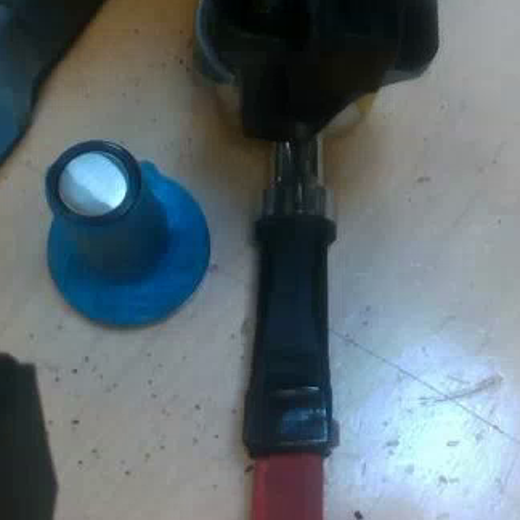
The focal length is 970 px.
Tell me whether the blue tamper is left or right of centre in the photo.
Left.
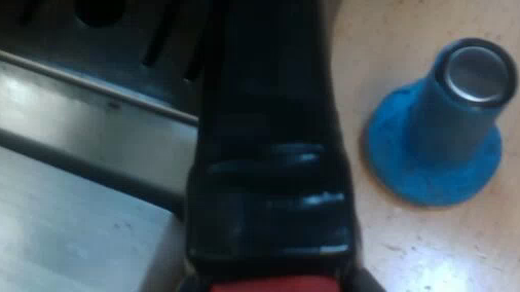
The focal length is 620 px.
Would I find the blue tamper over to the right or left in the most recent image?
Right.
